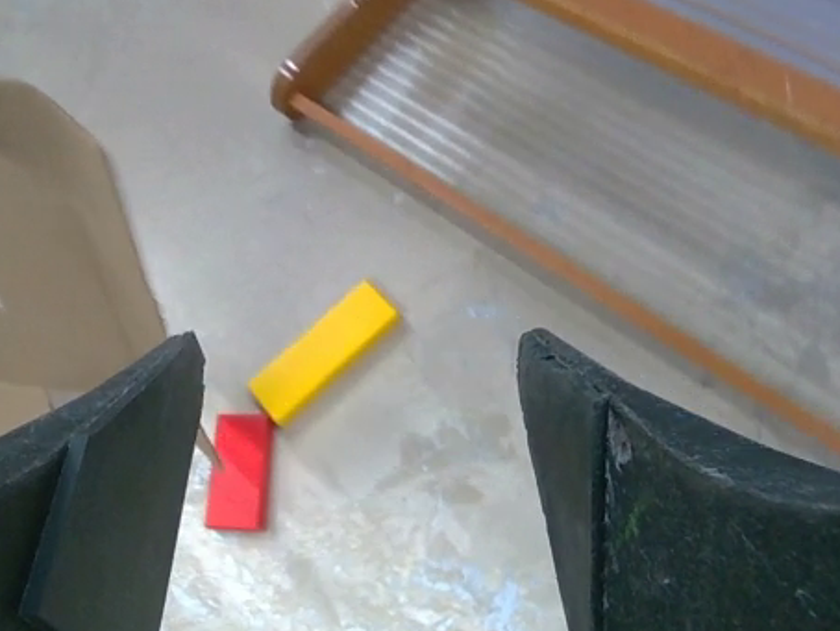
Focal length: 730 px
Q: Is the red block at pixel (239, 489) in the direction the gripper goes when it moves right in the camera image?
[A] yes
[B] no
A: [B]
Q: If a scanner read this picture from top to bottom, which of the red block at pixel (239, 489) or the yellow block at pixel (363, 315) would get scanned first?
[A] the red block
[B] the yellow block
A: [B]
